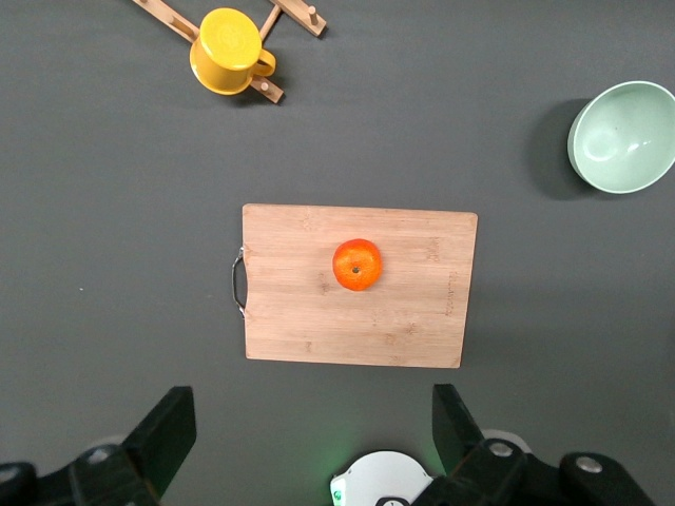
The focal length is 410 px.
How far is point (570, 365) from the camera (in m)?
0.631
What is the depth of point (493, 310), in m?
0.614
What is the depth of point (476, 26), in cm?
52.7
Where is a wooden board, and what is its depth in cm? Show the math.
Pixel: (406, 320)
Opposite edges: (247, 281), (468, 290)
Apparent span = √((468 - 247)² + (290 - 281)²) = 221 px
Physical span ≈ 32.5 cm
Depth = focal length · physical span / apparent span = 410 · 32.5 / 221 = 60.3 cm
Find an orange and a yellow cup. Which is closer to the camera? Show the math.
Orange: pixel (357, 258), depth ≈ 53.1 cm
Yellow cup: pixel (228, 55), depth ≈ 44.2 cm
Compare the depths: 44.2 < 53.1
Closer: yellow cup
